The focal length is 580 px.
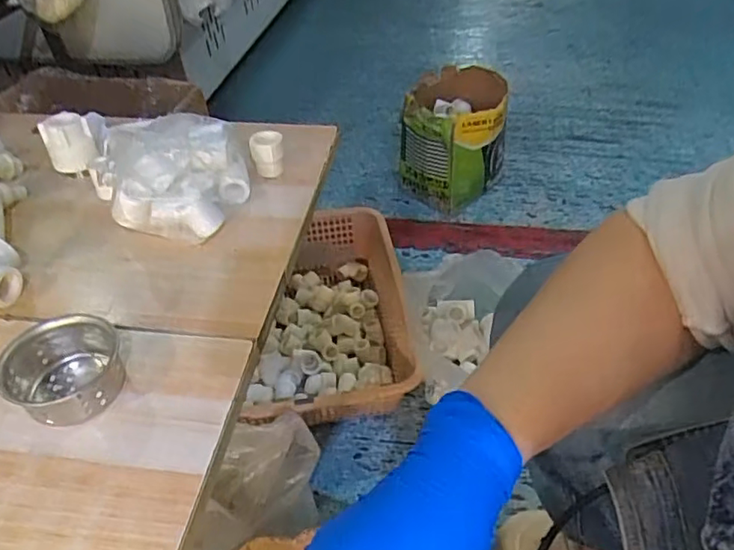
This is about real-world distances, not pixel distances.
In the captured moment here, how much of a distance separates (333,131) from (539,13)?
1.91 metres

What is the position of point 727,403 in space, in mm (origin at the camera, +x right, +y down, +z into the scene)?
(230, 82, 369)

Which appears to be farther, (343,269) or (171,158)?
(343,269)

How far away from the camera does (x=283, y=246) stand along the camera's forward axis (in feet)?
1.71

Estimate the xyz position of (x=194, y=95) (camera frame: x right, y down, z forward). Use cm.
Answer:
(-31.9, -33.4, 107.6)

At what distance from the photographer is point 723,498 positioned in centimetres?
25.0

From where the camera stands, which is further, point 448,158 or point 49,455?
point 448,158

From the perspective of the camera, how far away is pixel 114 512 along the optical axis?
0.34m

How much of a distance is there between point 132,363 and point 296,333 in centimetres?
59.5

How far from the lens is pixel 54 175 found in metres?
0.64

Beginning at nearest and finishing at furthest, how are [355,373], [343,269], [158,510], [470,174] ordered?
[158,510], [355,373], [343,269], [470,174]

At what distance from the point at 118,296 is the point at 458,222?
93.2 centimetres

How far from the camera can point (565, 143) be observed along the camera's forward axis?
4.883ft

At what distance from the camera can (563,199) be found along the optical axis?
1.31 meters

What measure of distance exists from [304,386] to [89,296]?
1.638 ft

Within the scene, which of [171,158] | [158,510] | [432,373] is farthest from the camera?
[432,373]

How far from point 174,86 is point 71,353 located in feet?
2.49

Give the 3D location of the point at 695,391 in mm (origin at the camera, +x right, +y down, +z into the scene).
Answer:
(214, 76, 377)

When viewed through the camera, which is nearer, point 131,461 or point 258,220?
point 131,461

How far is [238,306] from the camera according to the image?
466 mm

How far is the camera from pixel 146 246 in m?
0.52

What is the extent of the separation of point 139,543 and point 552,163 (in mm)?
1331

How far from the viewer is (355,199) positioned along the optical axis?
140.5 centimetres
